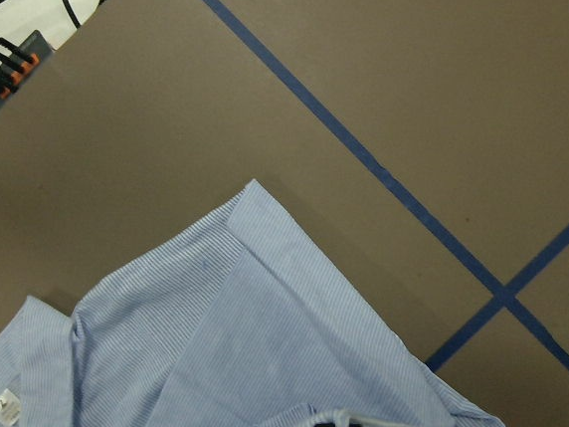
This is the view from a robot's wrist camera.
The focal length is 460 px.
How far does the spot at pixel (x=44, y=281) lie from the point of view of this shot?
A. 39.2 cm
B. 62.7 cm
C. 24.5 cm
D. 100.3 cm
A. 39.2 cm

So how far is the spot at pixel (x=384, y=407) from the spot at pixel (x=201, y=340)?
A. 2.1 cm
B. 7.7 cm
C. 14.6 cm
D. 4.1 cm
C. 14.6 cm

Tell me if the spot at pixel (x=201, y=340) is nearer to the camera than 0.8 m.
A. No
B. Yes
B. Yes

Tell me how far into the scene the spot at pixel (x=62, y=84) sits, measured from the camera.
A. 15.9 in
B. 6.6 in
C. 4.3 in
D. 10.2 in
A. 15.9 in

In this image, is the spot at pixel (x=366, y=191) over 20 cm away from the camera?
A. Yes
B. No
A. Yes

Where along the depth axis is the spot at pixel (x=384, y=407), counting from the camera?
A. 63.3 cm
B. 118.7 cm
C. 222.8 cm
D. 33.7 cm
D. 33.7 cm

